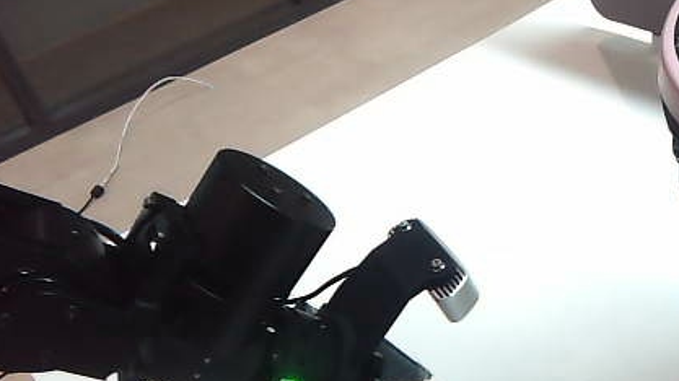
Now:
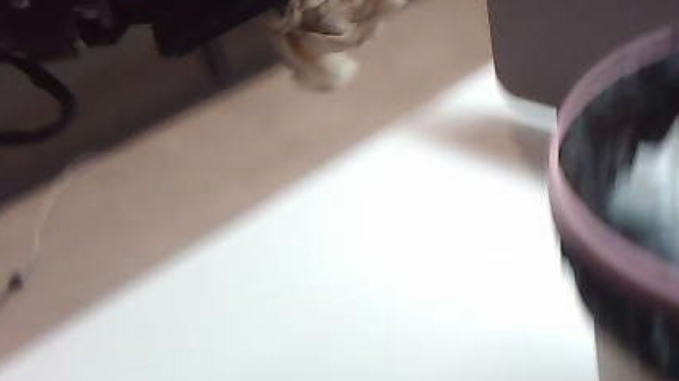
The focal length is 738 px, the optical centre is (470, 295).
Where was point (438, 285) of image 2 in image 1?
[520, 204]
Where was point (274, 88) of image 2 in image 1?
[354, 15]
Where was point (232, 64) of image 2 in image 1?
out of view
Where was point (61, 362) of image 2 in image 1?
hidden
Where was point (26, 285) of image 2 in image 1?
[107, 192]
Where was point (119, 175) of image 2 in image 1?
[199, 94]
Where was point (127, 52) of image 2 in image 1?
out of view
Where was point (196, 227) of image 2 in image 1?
[271, 149]
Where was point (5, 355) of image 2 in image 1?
hidden
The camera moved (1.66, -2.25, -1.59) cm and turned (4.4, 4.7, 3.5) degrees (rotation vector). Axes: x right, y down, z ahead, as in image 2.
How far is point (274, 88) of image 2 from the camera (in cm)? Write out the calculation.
Same point in image 1: (354, 15)
Lens distortion: small
Without the rotation = (354, 15) rotated by (-4.4, -4.7, -3.5) degrees = (280, 83)
Parallax in x = 280 − 274 = 6 px, too small to triangulate
Estimated depth ≈ 307.0 cm
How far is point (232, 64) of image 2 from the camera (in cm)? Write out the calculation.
Same point in image 1: out of view, so can't triangulate
Estimated depth ≈ 309.0 cm
